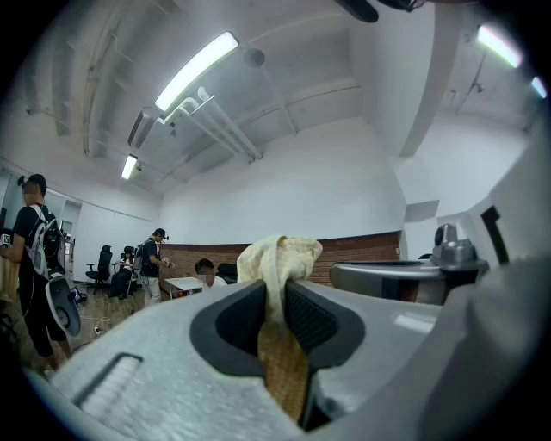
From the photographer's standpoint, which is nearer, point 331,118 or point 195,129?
point 331,118

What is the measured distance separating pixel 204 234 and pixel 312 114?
2.686 metres

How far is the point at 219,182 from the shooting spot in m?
2.367

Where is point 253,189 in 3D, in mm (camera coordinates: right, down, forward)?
(-347, -467, 1951)

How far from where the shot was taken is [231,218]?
2.017 meters

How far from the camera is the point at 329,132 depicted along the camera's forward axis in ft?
5.337

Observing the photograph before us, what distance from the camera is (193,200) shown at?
2648 mm

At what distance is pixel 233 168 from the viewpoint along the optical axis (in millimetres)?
2269

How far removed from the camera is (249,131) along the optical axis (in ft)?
6.039

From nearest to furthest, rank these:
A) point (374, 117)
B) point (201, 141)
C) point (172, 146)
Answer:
point (374, 117)
point (172, 146)
point (201, 141)

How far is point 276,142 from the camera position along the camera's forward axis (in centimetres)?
197.7

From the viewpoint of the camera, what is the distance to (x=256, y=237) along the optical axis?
175.1 cm

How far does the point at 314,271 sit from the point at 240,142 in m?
2.206

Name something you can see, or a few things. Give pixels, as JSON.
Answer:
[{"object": "cloth", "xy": [278, 254]}]

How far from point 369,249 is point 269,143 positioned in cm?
216.8

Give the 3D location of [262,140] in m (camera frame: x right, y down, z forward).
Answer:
(-0.242, -1.361, 2.043)

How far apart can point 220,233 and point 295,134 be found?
201.2cm
